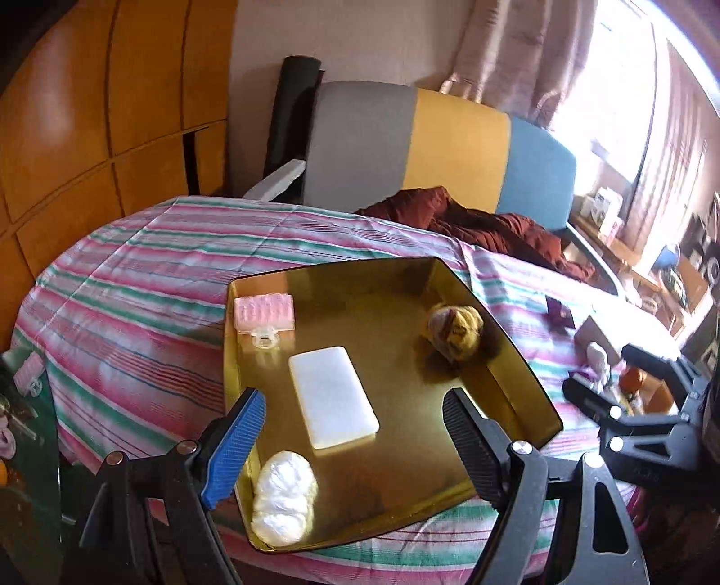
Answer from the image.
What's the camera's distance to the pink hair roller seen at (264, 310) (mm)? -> 293 millimeters.
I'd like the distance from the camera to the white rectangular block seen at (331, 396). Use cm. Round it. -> 24 centimeters.
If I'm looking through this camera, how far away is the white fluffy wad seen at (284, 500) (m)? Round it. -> 0.16 meters.
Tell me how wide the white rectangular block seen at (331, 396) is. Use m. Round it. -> 0.06 meters.
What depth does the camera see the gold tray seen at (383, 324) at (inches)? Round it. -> 13 inches.
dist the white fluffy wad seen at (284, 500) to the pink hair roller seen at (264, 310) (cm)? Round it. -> 20 centimeters.
